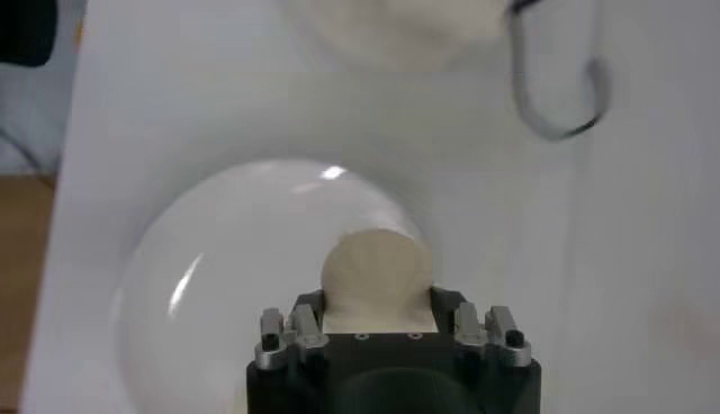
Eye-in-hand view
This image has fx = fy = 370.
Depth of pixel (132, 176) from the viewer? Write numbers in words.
thirty-five centimetres
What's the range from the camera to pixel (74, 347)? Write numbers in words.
thirty-four centimetres
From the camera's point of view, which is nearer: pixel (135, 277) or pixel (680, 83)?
pixel (135, 277)
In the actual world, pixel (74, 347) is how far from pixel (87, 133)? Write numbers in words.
twenty centimetres
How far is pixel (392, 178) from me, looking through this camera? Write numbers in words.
forty-three centimetres
